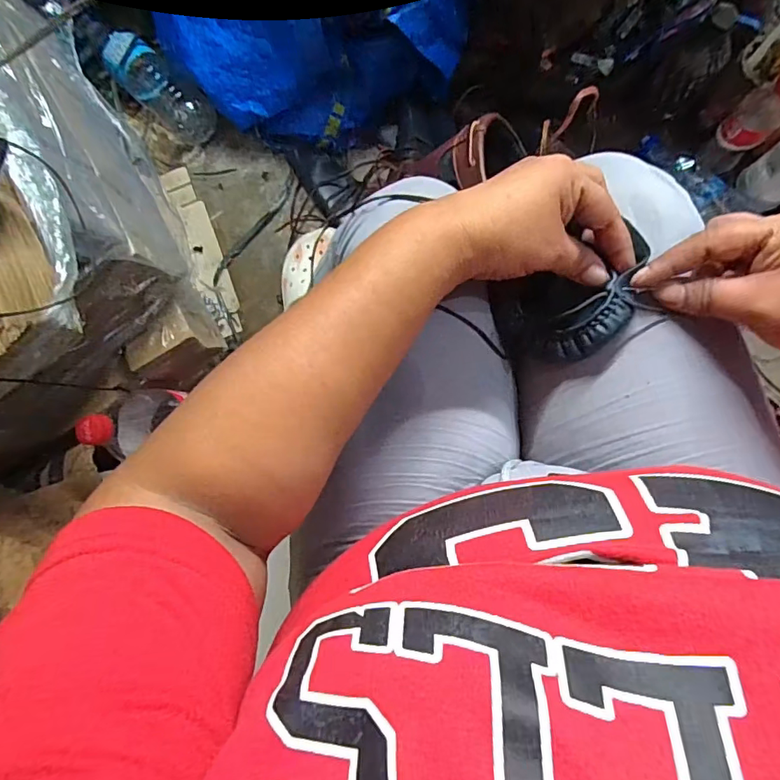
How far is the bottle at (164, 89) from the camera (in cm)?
79.9
